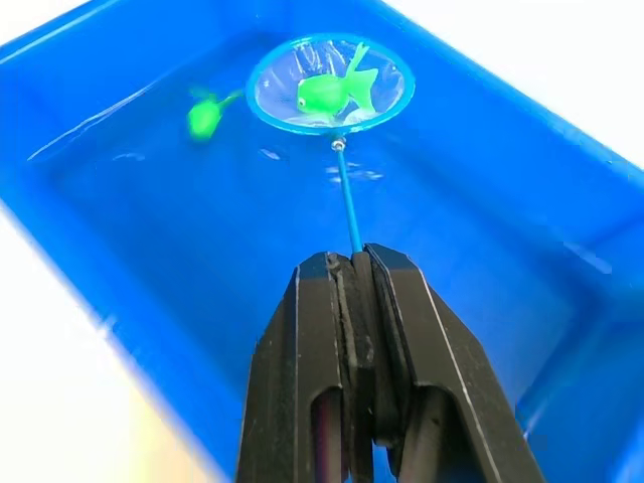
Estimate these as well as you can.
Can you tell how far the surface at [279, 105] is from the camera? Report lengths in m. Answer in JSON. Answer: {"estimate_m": 0.182}
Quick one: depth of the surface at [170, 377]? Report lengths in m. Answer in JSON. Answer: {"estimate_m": 0.128}
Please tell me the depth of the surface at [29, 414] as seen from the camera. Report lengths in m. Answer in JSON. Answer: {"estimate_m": 0.163}
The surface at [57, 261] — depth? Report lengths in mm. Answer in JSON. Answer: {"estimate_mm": 136}
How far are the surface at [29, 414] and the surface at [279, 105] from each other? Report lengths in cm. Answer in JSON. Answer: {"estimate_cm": 17.1}
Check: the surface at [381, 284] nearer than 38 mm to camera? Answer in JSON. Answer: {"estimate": false}
